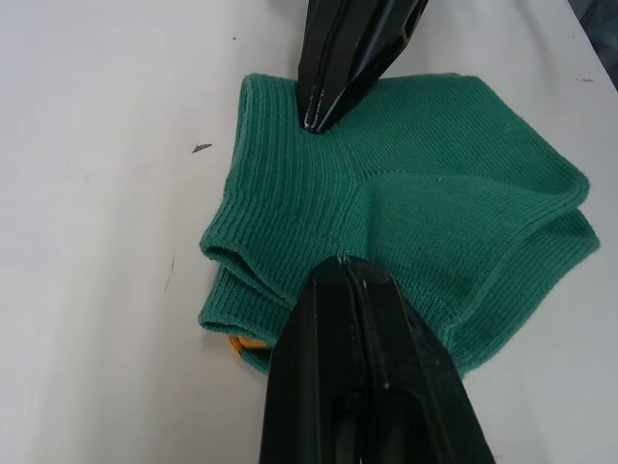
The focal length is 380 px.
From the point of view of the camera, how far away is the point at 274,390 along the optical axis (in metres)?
0.065

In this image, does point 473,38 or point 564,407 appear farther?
point 473,38

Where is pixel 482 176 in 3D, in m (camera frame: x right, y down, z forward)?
(0.053, -0.017, 0.117)

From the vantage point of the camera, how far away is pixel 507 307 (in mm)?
91

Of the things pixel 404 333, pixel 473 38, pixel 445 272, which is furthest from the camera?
pixel 473 38

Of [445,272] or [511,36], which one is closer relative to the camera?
[445,272]

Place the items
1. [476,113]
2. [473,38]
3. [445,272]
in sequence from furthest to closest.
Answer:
1. [473,38]
2. [476,113]
3. [445,272]

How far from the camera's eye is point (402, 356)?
6.1cm

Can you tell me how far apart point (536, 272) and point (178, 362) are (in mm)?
103

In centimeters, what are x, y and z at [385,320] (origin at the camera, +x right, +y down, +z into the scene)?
(1.3, 1.6, 6.6)

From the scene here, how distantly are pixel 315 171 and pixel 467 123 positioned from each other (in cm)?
5.7

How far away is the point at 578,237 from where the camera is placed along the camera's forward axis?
10.1 cm

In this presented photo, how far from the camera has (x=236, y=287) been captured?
96 mm

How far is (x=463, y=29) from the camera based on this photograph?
19.1 centimetres

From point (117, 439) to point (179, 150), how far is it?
0.336ft

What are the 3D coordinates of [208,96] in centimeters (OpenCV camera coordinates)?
(-4.5, -6.0, 16.7)

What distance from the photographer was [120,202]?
142mm

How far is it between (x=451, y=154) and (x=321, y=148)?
4.2 centimetres

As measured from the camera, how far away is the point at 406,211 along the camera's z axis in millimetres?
105

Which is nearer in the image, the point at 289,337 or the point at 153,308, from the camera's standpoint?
the point at 289,337

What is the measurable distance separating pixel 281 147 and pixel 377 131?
34 mm

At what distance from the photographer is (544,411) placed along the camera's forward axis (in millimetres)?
105

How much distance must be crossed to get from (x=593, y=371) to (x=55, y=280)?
0.172m
